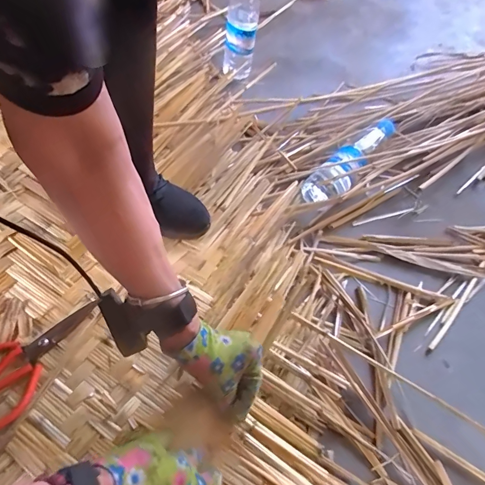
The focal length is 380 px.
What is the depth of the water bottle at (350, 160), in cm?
67.8
